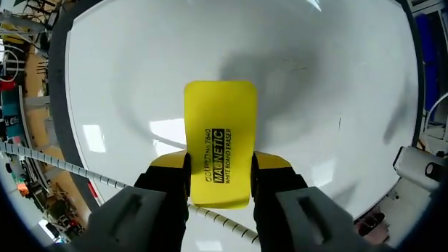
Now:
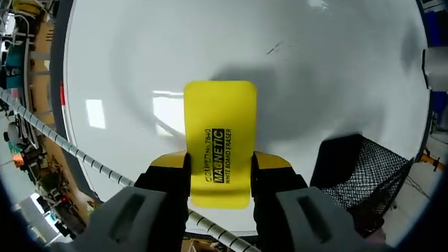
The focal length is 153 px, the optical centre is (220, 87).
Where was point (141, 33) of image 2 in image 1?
hidden
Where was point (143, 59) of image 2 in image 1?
hidden
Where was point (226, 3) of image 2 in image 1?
hidden
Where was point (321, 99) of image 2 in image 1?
hidden
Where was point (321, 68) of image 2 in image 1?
hidden
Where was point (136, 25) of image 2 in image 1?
hidden
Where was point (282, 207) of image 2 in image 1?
on the gripper
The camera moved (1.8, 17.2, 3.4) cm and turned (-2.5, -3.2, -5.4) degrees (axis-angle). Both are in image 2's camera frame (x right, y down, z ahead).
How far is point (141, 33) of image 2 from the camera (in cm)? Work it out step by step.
In image 1: hidden, so can't triangulate
Estimated depth ≈ 14.9 cm
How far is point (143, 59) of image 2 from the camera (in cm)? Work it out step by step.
In image 1: hidden, so can't triangulate
Estimated depth ≈ 15.0 cm
